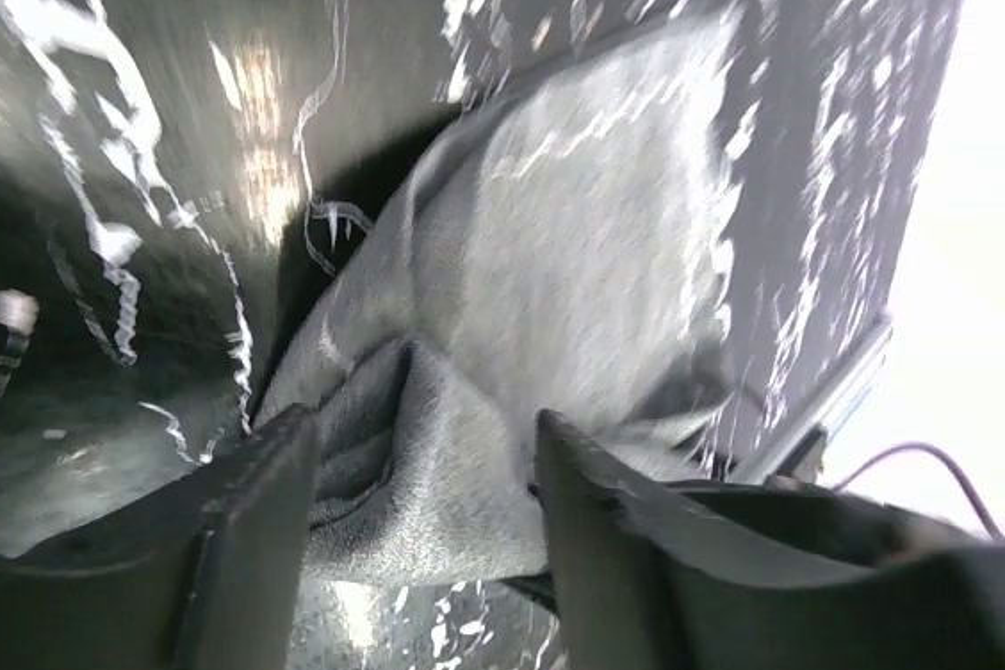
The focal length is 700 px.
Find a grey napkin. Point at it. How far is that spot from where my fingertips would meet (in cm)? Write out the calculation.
Where the fingertips would meet: at (428, 423), depth ≈ 14.9 cm
Grey napkin: at (544, 268), depth ≈ 23.4 cm
Ahead = object depth - fingertip depth = 23.4 - 14.9 = 8.5 cm
Right of the fingertips ≈ 3.8 cm
Down from the fingertips ≈ -4.1 cm
Distance = sqrt(ahead^2 + right^2 + down^2) = sqrt(8.5^2 + 3.8^2 + (-4.1)^2) = 10.2 cm
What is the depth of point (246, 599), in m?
0.092
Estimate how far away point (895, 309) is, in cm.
69.8
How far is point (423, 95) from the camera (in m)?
0.175
